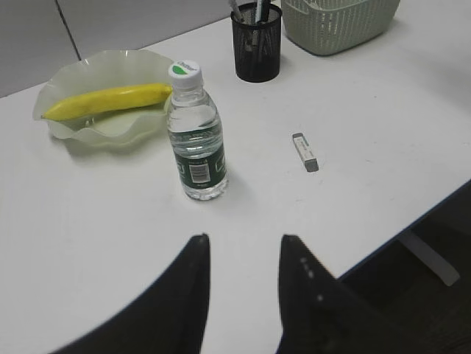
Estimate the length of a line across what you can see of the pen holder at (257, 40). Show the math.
Real size ≈ 7.4 cm
Opposite edges: (233, 42), (280, 42)
Apparent size = 280 - 233 = 47 px
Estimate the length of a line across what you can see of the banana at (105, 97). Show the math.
Real size ≈ 3.3 cm
Opposite edges: (104, 89), (108, 111)
Apparent size = sqrt((108 - 104)^2 + (111 - 89)^2) = 22 px
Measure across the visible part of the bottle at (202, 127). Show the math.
Real size ≈ 5.7 cm
Opposite edges: (169, 136), (221, 123)
Apparent size = sqrt((221 - 169)^2 + (136 - 123)^2) = 54 px
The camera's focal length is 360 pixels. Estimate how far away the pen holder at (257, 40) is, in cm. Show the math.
Distance from the camera = focal length * real size / apparent size = 360 * 7.4 / 47 = 56.7 cm
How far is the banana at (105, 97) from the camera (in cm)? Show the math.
Distance from the camera = focal length * real size / apparent size = 360 * 3.3 / 22 = 54.0 cm
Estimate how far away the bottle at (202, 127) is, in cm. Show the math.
Distance from the camera = focal length * real size / apparent size = 360 * 5.7 / 54 = 38.0 cm
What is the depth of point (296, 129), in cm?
52.5
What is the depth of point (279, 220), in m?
0.422
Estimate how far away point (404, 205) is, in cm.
42.5
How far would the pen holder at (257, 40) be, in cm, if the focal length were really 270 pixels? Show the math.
Distance from the camera = focal length * real size / apparent size = 270 * 7.4 / 47 = 42.5 cm
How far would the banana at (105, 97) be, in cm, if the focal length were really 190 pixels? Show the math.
Distance from the camera = focal length * real size / apparent size = 190 * 3.3 / 22 = 28.5 cm
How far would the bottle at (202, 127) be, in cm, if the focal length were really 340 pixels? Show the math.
Distance from the camera = focal length * real size / apparent size = 340 * 5.7 / 54 = 35.9 cm
